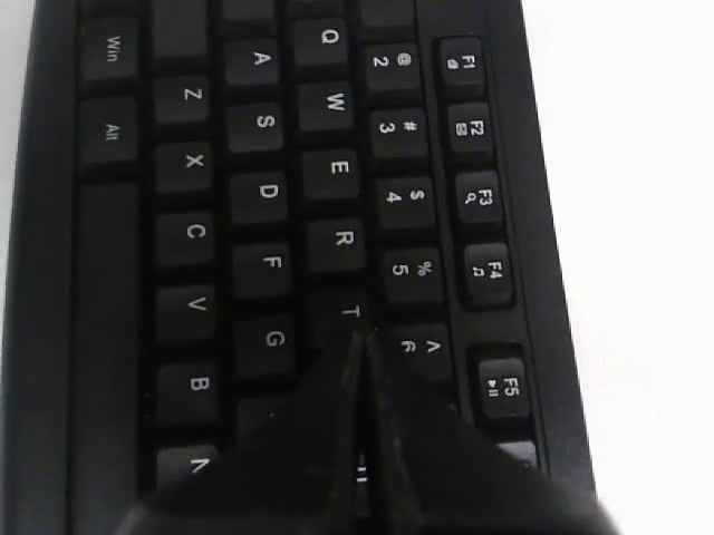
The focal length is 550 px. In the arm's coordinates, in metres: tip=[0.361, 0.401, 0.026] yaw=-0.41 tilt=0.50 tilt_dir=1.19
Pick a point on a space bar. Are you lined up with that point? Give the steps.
Space bar: pixel (103, 465)
Where the gripper would land: (362, 392)
Offset right in the picture ~ -0.061 m
Offset up in the picture ~ -0.018 m
Picture right, in the arm's axes = (cos(yaw), sin(yaw)) = (cos(-0.41), sin(-0.41)) = (0.917, -0.399)
Picture up, in the arm's axes = (-sin(yaw), cos(yaw)) = (0.399, 0.917)
Move = offset right * picture right + offset up * picture up = -0.061 * (0.917, -0.399) + (-0.018) * (0.399, 0.917) = (-0.063, 0.008) m
Goal = tip + move = (0.361, 0.401) + (-0.063, 0.008) = (0.298, 0.409) m
Distance to move = sqrt((-0.063)**2 + 0.008**2) = 0.064 m
Lined up (within 0.02 m)? 0.064 >= 0.02, so no
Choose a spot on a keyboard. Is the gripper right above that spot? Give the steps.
Keyboard: pixel (257, 177)
Where the gripper would land: (362, 392)
Offset right in the picture ~ -0.029 m
Offset up in the picture ~ 0.053 m
Picture right, in the arm's axes = (cos(yaw), sin(yaw)) = (cos(-0.41), sin(-0.41)) = (0.917, -0.399)
Picture up, in the arm's axes = (-sin(yaw), cos(yaw)) = (0.399, 0.917)
Move = offset right * picture right + offset up * picture up = -0.029 * (0.917, -0.399) + 0.053 * (0.399, 0.917) = (-0.005, 0.060) m
Goal = tip + move = (0.361, 0.401) + (-0.005, 0.060) = (0.356, 0.461) m
Distance to move = sqrt((-0.005)**2 + 0.060**2) = 0.060 m
Lined up (within 0.02 m)? 0.060 >= 0.02, so no
